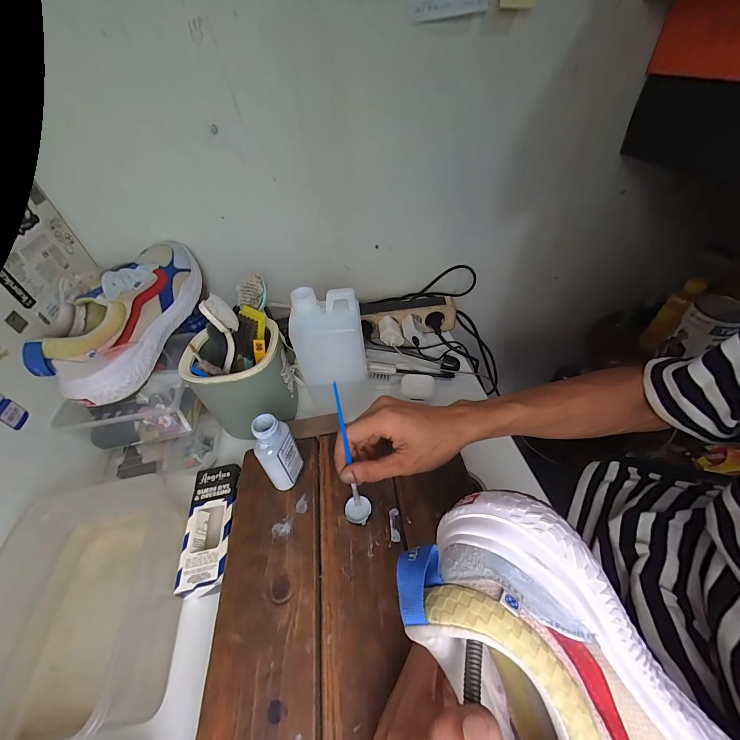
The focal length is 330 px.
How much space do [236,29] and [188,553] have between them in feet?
2.094

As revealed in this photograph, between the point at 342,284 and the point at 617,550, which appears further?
the point at 342,284

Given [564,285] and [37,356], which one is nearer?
[37,356]

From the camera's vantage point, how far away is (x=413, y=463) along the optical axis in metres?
0.311

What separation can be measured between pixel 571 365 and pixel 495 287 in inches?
13.96

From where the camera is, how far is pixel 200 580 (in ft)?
1.141

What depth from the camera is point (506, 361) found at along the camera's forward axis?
3.424 feet

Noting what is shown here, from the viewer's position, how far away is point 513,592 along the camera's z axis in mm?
178

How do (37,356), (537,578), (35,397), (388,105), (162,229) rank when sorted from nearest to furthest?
(537,578) → (37,356) → (35,397) → (162,229) → (388,105)

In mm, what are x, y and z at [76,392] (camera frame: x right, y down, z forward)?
(-355, 27, 395)

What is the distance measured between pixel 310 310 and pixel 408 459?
0.684ft

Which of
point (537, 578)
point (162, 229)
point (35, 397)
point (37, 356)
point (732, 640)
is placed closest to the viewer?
point (537, 578)

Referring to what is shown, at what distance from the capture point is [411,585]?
17.8 cm

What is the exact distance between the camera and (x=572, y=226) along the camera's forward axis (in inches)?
29.46

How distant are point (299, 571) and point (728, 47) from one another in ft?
2.766

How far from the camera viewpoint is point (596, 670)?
0.545 ft

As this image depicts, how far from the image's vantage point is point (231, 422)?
0.470 meters

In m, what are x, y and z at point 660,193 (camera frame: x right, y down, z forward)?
(0.577, -0.350, 0.650)

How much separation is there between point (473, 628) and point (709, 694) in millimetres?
304

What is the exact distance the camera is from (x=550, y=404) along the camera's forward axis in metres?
0.353

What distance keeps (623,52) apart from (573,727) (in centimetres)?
86.9

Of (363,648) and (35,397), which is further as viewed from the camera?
(35,397)

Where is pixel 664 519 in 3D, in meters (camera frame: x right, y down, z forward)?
(0.336, 0.171, 0.374)
